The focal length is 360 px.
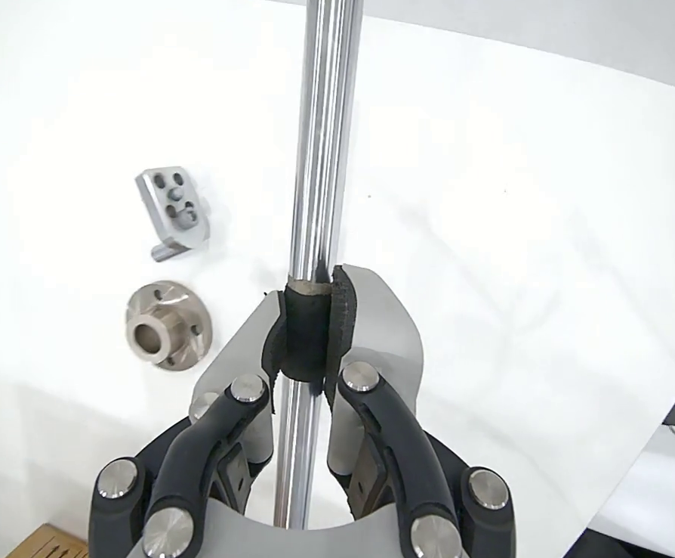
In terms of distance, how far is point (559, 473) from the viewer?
0.591ft

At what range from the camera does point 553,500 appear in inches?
7.25

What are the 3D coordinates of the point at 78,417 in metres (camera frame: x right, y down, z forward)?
(-0.198, 0.105, 0.255)

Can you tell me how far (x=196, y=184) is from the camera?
0.188 m

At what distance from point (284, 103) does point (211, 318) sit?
123 mm

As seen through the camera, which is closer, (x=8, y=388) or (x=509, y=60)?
(x=509, y=60)

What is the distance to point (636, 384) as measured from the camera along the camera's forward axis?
162 mm

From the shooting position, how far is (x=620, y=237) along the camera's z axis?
0.152 metres

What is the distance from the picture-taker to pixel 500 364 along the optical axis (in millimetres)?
175

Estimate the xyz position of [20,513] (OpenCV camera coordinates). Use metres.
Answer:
(-0.311, 0.230, 0.311)

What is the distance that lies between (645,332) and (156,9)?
276 millimetres

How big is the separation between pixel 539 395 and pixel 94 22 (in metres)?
0.298

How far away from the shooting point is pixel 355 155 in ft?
0.552

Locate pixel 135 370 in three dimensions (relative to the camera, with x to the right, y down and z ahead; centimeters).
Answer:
(-13.6, 6.1, 23.0)

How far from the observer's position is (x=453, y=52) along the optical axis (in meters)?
0.150

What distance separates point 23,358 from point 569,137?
37.0 cm

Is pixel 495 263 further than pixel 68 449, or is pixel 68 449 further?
pixel 68 449

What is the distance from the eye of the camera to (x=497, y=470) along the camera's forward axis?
188 millimetres

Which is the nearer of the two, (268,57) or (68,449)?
(268,57)

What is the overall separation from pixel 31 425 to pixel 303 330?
0.990 ft

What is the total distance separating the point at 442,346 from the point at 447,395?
27 millimetres
